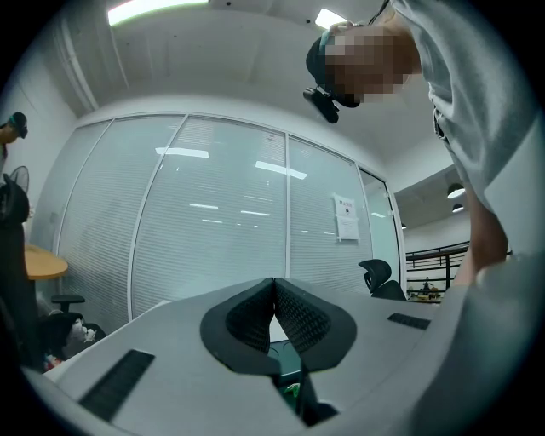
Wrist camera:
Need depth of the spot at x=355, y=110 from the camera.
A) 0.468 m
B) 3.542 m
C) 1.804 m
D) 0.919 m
C
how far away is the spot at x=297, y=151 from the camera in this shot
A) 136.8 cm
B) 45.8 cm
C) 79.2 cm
A
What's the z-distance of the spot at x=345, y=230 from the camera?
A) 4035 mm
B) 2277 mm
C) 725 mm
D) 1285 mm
D
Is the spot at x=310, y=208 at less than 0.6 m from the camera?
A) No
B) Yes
A
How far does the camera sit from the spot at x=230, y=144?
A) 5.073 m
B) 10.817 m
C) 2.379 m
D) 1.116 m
D
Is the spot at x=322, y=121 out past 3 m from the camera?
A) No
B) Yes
A
